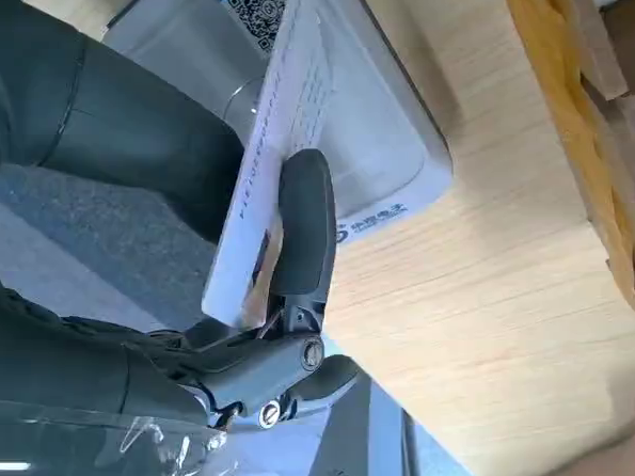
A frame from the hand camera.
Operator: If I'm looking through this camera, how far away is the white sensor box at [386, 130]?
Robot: About 17.1 centimetres.
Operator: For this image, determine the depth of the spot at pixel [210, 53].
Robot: About 15.2 centimetres from the camera.
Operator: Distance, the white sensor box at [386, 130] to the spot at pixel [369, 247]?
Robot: They're about 9.4 centimetres apart.
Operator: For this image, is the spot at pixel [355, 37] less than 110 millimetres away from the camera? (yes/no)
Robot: No.
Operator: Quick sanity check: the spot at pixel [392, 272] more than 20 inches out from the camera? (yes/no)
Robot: No.
